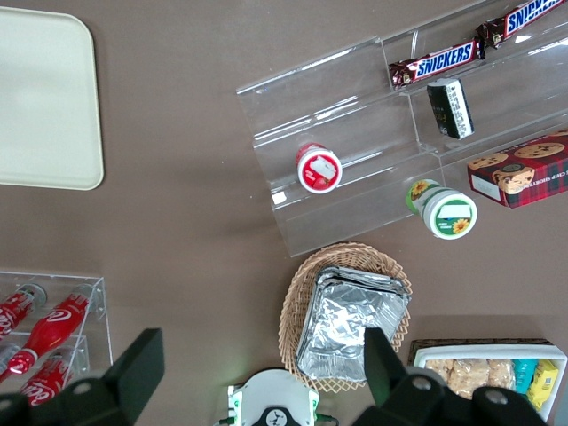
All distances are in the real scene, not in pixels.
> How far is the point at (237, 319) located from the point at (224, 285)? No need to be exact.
about 7 cm
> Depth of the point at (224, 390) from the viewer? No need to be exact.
about 71 cm
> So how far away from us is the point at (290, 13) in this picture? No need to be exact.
about 51 cm
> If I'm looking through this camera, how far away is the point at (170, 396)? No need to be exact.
about 71 cm
